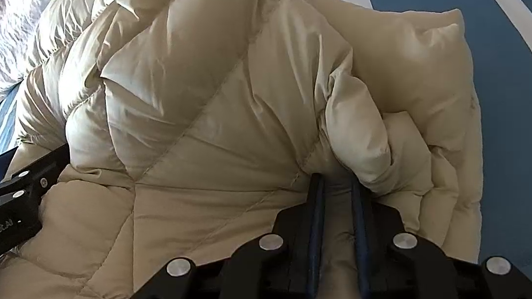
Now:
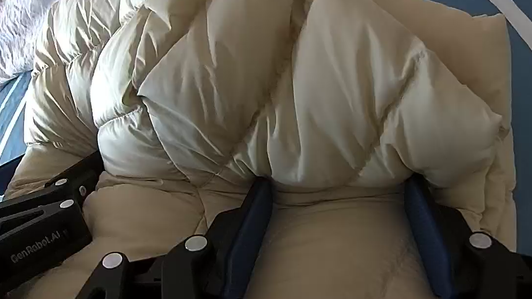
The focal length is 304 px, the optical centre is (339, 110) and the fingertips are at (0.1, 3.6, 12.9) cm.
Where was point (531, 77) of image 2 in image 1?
[521, 70]
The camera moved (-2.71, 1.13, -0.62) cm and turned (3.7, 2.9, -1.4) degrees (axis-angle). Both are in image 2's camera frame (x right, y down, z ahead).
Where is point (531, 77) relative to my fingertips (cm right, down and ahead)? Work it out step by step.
Same point in image 1: (521, 70)
Lens distortion: too large to triangulate
Depth ≈ 18.4 cm
Right of the camera ≈ 13.6 cm
Down from the camera ≈ -2.3 cm
Offset = (right, down, depth) − fingertips = (13.6, -2.3, 18.4) − (0.1, 3.6, 12.9) = (13.5, -5.9, 5.5) cm
Between the fingers? no
